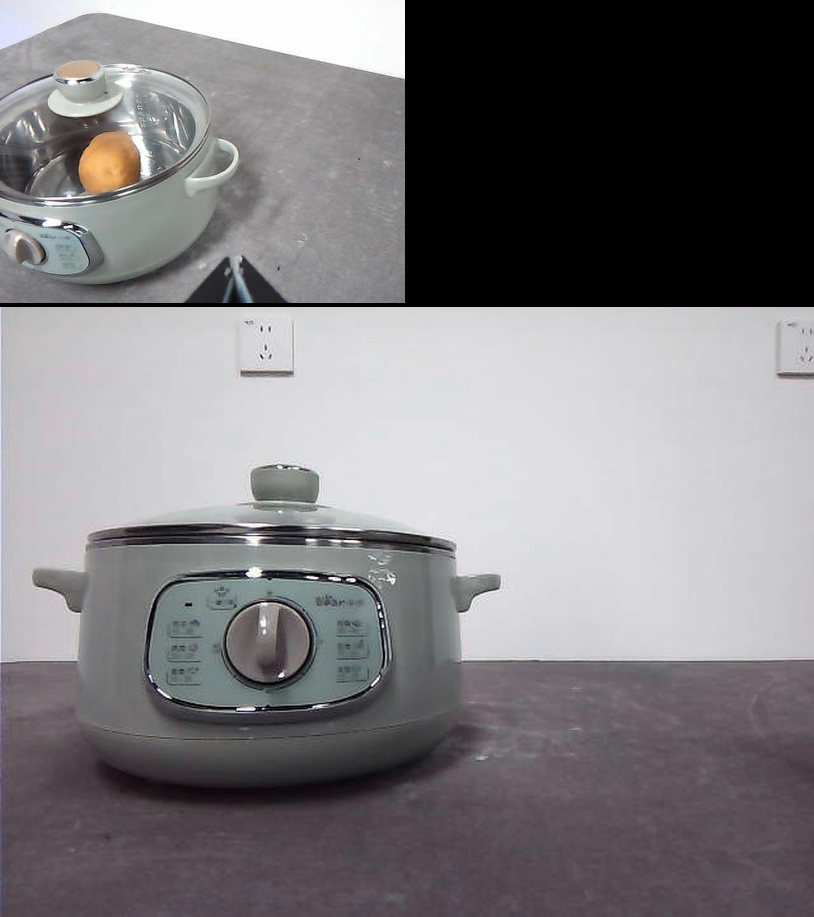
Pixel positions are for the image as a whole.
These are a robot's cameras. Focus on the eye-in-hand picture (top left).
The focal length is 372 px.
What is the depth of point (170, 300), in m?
0.392
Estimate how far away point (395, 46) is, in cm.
71.4
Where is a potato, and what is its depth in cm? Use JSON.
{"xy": [110, 161], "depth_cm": 38.9}
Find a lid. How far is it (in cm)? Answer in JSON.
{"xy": [88, 130], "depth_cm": 43.6}
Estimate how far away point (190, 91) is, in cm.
42.2
